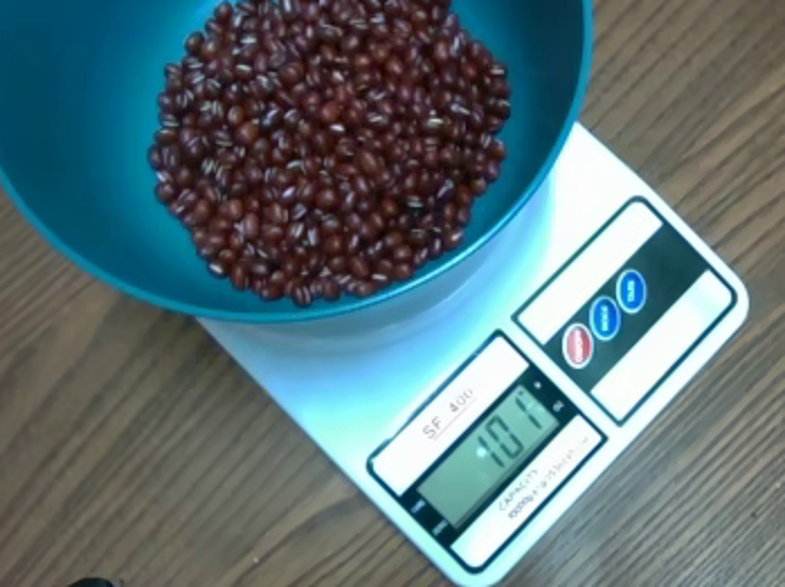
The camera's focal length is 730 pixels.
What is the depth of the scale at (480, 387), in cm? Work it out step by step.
Real size ≈ 15.2 cm
Opposite edges: (338, 463), (631, 170)
Apparent size = √((631 - 338)² + (463 - 170)²) = 414 px
Distance from the camera = focal length · real size / apparent size = 730 · 15.2 / 414 = 26.8 cm
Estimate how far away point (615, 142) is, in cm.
30.0
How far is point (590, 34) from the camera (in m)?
0.196
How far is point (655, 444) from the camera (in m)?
0.278
